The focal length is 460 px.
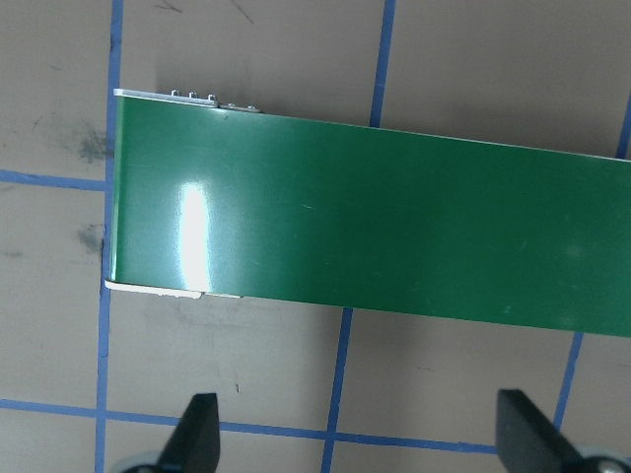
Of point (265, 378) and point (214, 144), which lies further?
point (265, 378)

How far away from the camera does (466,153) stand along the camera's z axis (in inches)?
14.67

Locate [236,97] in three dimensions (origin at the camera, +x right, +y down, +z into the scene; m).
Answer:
(-0.078, -0.129, 0.423)

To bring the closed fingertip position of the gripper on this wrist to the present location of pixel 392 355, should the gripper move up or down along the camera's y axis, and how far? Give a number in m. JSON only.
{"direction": "down", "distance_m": 0.065}

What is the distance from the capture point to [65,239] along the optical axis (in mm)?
443

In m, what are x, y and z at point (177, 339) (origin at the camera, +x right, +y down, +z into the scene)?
(-0.144, 0.105, 0.463)

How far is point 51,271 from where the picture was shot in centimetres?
44.8

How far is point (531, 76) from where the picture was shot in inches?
16.80

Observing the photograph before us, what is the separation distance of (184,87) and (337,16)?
154 millimetres

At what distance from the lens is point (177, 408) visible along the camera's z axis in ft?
1.562

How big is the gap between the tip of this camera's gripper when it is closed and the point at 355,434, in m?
0.361

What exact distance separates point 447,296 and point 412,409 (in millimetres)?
161

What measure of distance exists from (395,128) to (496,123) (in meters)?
0.096

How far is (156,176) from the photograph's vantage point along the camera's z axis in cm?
36.8

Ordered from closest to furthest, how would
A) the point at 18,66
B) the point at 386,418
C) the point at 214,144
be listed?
the point at 214,144 → the point at 18,66 → the point at 386,418

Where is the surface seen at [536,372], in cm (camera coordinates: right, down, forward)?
(22.8, 14.5, 47.9)

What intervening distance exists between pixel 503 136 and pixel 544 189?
8.1cm

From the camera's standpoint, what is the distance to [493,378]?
479 millimetres

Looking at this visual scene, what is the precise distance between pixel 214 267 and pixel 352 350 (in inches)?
6.92

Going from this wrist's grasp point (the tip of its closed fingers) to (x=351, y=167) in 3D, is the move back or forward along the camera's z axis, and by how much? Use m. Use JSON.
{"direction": "forward", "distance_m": 0.211}

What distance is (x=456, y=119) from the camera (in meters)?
0.432

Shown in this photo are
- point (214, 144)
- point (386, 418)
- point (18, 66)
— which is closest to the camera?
point (214, 144)

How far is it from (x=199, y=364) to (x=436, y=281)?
25.4 centimetres

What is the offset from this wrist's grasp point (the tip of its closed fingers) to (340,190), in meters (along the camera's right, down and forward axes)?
(0.005, -0.096, 0.214)

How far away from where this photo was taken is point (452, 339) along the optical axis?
0.470 m

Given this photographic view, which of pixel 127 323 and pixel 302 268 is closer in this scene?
pixel 302 268

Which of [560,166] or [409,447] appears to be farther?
[409,447]
